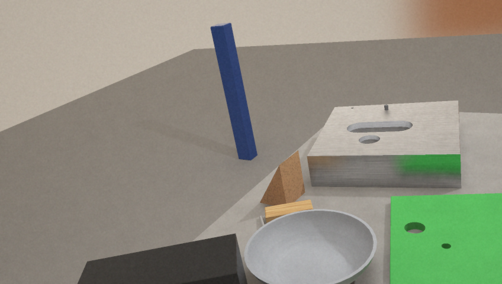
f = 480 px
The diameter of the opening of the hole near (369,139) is 3 cm.
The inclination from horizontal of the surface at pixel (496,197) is 0°.
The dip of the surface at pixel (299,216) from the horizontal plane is 67°.
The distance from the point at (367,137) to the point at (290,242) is 20 cm.
